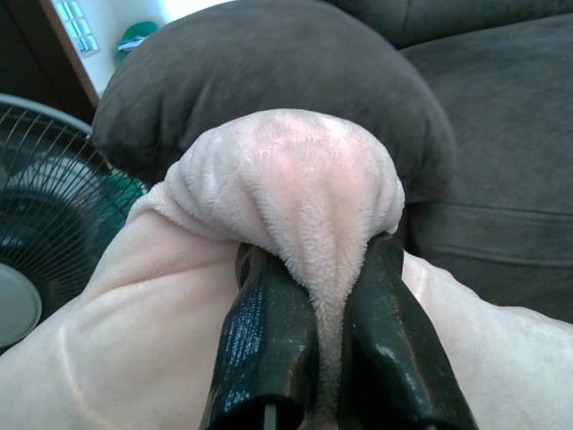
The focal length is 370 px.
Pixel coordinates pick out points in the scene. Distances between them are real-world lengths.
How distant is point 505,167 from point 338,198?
0.30 metres

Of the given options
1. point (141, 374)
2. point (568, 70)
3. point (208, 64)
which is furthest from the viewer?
point (568, 70)

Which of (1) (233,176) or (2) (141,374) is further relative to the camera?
(2) (141,374)

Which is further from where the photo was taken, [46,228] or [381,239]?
[46,228]

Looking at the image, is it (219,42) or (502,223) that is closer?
(219,42)

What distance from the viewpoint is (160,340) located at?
0.367 ft

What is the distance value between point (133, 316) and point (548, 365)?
0.15m

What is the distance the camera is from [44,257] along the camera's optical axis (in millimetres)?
389

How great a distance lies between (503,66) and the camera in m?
0.42

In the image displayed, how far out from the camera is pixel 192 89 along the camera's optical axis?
22.2 centimetres

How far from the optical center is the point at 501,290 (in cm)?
31.4

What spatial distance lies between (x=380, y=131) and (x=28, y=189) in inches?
15.49

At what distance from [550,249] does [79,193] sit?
1.586ft

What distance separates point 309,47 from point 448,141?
118 millimetres

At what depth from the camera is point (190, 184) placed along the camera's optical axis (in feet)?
0.33

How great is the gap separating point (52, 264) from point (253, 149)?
0.40m

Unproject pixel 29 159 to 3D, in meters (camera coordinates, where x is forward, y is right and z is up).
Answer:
(0.391, -0.277, 0.057)

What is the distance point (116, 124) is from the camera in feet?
0.76

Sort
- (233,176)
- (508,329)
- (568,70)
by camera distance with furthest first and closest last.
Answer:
1. (568,70)
2. (508,329)
3. (233,176)

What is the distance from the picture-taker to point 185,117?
0.22 metres

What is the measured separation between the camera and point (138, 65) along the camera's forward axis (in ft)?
0.78

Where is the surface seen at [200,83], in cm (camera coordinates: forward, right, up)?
(22.2, -5.2, 7.9)

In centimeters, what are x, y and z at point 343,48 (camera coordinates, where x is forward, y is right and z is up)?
(24.7, 3.9, 11.2)
